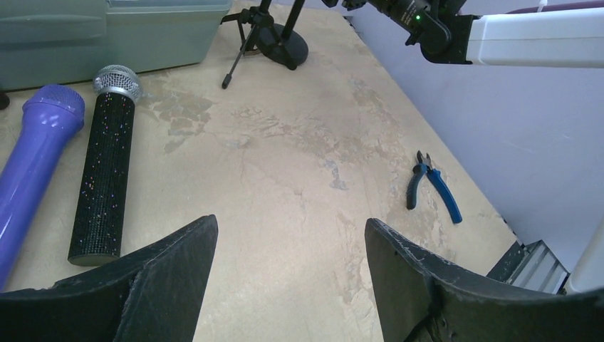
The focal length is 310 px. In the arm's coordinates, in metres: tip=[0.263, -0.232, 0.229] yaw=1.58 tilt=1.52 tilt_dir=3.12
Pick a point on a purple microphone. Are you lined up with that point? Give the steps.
Purple microphone: pixel (53, 110)
Spot straight below the gripper: (206, 321)
Gap right in the image ≈ -0.192 m
Gap up in the image ≈ 0.162 m
Image right, in the arm's axes = (cos(yaw), sin(yaw)) = (cos(1.58), sin(1.58)) = (-0.009, 1.000)
Image up, in the arm's axes = (-sin(yaw), cos(yaw)) = (-1.000, -0.009)
Move = gap right × image right + gap up × image up = -0.192 × (-0.009, 1.000) + 0.162 × (-1.000, -0.009) = (-0.160, -0.193) m
Target = tip + move = (0.263, -0.232) + (-0.160, -0.193) = (0.103, -0.425) m
Distance to move = √((-0.160)² + (-0.193)²) = 0.251 m
Lined up (within 0.02 m)? 0.251 ≥ 0.02, so no
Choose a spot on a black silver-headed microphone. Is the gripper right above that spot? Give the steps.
Black silver-headed microphone: pixel (95, 246)
Spot straight below the gripper: (206, 321)
Gap right in the image ≈ -0.112 m
Gap up in the image ≈ 0.042 m
Image right, in the arm's axes = (cos(yaw), sin(yaw)) = (cos(1.58), sin(1.58)) = (-0.009, 1.000)
Image up, in the arm's axes = (-sin(yaw), cos(yaw)) = (-1.000, -0.009)
Move = gap right × image right + gap up × image up = -0.112 × (-0.009, 1.000) + 0.042 × (-1.000, -0.009) = (-0.041, -0.112) m
Target = tip + move = (0.263, -0.232) + (-0.041, -0.112) = (0.222, -0.344) m
Distance to move = √((-0.041)² + (-0.112)²) = 0.119 m
Lined up (within 0.02 m)? 0.119 ≥ 0.02, so no
